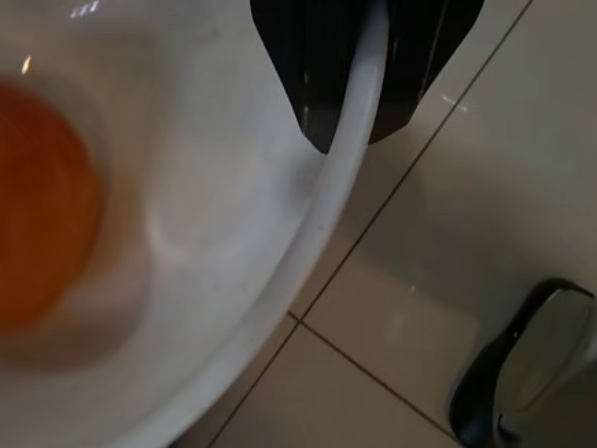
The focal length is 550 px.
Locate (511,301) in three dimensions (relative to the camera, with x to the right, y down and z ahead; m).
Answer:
(0.235, 0.086, 0.602)

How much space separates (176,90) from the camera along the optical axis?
0.148 meters

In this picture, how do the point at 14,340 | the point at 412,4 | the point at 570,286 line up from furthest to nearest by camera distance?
1. the point at 570,286
2. the point at 14,340
3. the point at 412,4

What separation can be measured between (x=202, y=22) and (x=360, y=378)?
54.5 centimetres

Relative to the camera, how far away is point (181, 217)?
0.137 meters

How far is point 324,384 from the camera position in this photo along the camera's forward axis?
637mm

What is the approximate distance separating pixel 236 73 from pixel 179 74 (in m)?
0.021

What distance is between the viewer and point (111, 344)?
0.412 feet

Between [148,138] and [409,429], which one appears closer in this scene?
[148,138]

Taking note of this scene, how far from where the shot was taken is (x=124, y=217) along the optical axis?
0.144 metres

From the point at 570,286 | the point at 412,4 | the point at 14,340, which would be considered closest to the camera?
the point at 412,4

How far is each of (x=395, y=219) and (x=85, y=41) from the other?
0.536 m

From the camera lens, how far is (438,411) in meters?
0.594

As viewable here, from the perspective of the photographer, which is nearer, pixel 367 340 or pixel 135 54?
pixel 135 54

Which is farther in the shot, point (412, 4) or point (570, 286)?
point (570, 286)

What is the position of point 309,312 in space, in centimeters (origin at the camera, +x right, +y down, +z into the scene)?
(1.3, 10.8, 66.4)

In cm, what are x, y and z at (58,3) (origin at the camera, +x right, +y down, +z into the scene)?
(-7.3, -6.7, 16.4)

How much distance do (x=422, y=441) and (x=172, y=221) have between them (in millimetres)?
537

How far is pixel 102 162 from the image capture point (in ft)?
0.490

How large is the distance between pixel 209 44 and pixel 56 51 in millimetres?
55

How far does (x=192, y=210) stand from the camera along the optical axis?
0.136 metres

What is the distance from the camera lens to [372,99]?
2.85 inches
